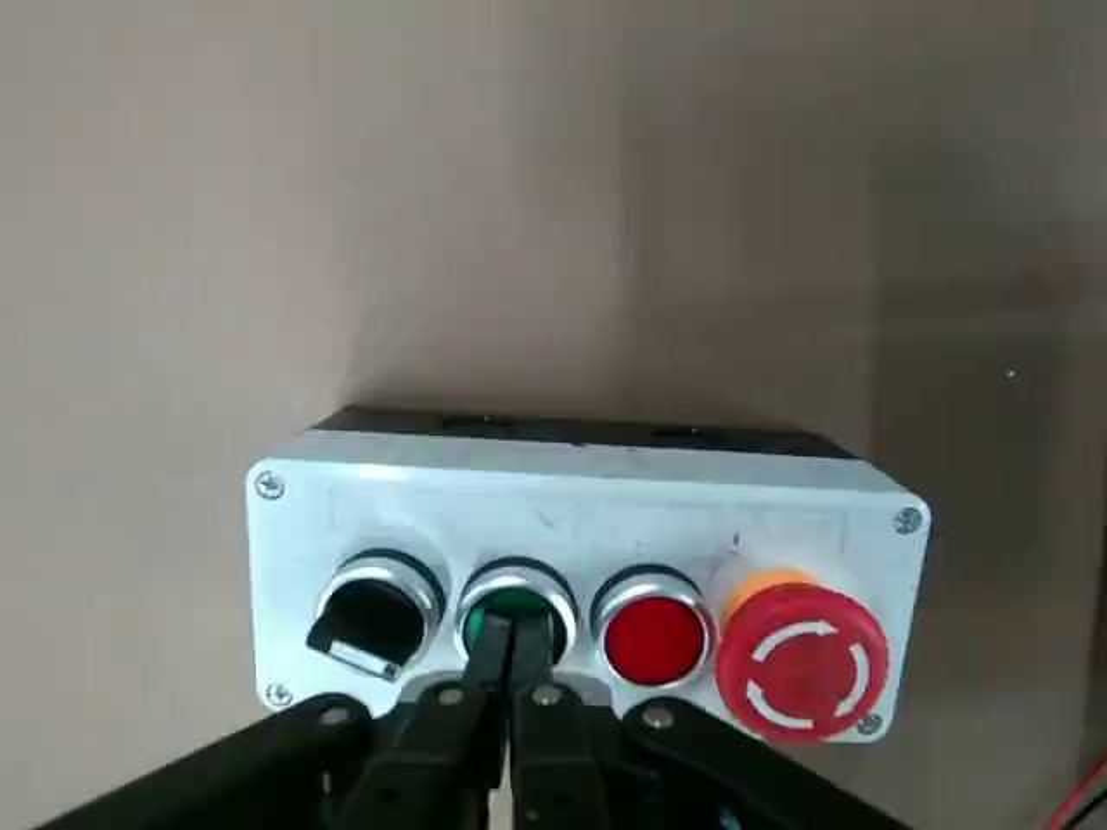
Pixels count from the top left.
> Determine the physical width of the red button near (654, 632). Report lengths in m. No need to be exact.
0.02 meters
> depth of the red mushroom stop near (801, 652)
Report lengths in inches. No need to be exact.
6 inches
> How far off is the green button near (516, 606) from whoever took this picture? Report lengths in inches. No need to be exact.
6 inches
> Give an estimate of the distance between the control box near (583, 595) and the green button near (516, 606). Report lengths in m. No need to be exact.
0.02 meters
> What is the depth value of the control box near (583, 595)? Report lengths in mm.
166 millimeters
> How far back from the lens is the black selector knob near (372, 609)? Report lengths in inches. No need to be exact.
6 inches
